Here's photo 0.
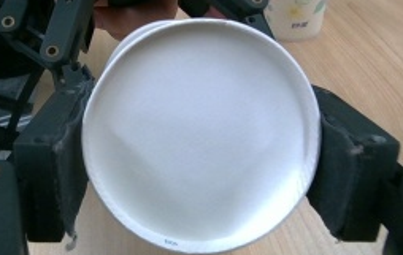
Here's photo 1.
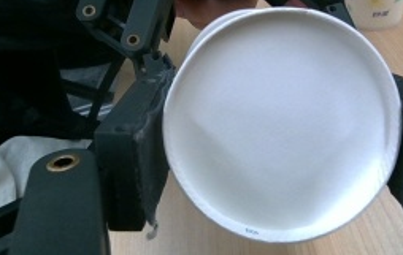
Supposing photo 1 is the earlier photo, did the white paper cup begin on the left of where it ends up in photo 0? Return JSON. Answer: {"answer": "no"}
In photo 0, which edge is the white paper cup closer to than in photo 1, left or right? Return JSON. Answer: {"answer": "left"}
